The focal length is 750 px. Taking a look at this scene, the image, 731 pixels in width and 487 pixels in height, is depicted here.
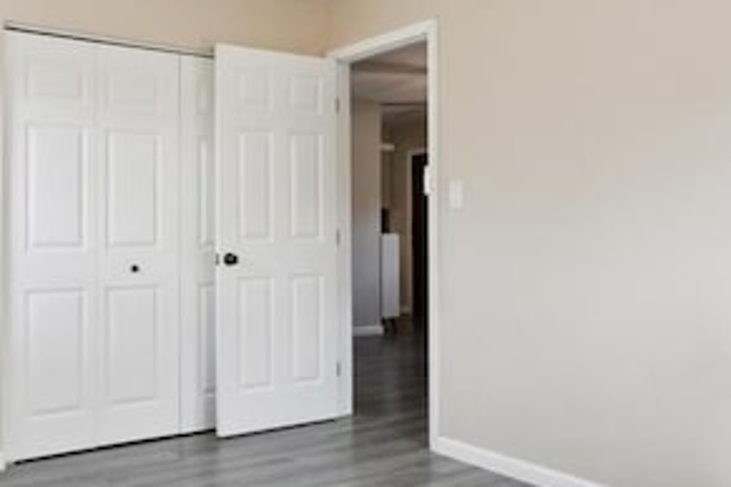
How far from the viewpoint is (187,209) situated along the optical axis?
410 centimetres

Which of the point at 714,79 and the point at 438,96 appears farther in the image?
the point at 438,96

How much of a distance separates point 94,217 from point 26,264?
420 millimetres

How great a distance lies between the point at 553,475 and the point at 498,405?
15.6 inches

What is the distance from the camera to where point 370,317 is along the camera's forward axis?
7.99 metres

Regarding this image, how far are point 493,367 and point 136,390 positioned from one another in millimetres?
1853

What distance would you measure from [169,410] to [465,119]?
2215mm

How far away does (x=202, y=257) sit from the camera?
13.7 ft

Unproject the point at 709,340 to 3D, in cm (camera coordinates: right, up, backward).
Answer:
(122, -35, -290)

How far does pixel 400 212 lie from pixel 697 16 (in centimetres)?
650

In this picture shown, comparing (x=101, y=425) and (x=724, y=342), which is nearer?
(x=724, y=342)

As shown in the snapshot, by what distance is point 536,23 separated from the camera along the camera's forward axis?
347 centimetres

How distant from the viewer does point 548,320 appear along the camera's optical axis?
3.43m

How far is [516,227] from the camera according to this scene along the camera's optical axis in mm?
3566

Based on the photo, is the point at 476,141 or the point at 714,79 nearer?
the point at 714,79

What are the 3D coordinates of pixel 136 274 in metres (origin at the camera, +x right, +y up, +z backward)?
(-1.24, -0.17, -3.90)

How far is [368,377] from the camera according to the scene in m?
5.76

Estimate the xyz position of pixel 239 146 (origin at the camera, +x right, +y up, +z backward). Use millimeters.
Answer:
(-722, 547, -4150)

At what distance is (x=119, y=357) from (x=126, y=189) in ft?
2.94

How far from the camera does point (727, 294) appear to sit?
9.35 feet

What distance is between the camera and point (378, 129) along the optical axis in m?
7.95
